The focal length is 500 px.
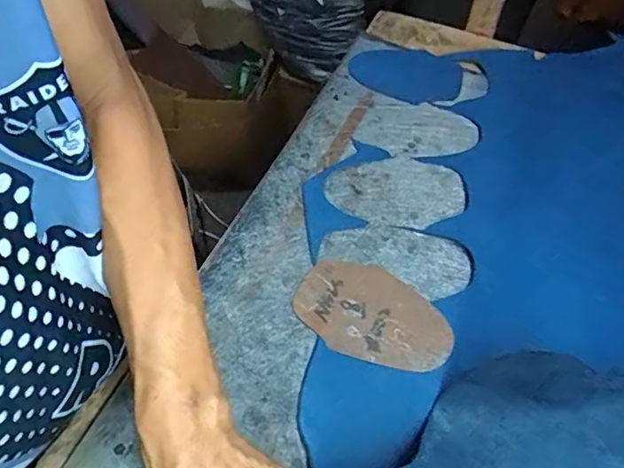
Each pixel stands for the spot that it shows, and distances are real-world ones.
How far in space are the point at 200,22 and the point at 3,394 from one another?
1.670m

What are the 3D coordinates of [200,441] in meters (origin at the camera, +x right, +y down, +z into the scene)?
(-0.066, 0.124, 0.301)

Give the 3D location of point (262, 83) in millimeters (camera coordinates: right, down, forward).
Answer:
(-162, -494, 1659)

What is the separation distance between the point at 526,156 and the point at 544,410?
38.5 cm

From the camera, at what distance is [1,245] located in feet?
0.842

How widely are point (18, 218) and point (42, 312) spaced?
5.8cm

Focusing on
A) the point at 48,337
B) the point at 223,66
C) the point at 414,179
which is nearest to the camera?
the point at 48,337

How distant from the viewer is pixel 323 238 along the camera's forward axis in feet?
1.627

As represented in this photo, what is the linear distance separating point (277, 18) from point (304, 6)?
0.364 feet

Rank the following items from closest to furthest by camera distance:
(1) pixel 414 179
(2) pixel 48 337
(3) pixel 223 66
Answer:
(2) pixel 48 337, (1) pixel 414 179, (3) pixel 223 66

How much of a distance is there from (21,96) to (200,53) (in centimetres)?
163.7

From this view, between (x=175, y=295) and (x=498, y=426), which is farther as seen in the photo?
(x=498, y=426)

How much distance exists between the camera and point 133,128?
319mm

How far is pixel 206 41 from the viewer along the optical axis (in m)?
1.736

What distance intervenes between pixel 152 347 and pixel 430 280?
0.884 feet

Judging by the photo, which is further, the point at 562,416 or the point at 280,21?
the point at 280,21

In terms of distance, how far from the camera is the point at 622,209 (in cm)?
58.3

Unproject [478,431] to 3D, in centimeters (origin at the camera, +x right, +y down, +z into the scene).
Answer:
(12.7, 15.0, 38.5)

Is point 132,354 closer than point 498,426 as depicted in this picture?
Yes

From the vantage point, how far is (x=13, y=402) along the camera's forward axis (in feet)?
0.942

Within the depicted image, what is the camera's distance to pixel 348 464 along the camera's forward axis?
0.373m

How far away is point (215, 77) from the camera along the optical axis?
5.685ft

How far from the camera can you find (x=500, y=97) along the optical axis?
0.651 m
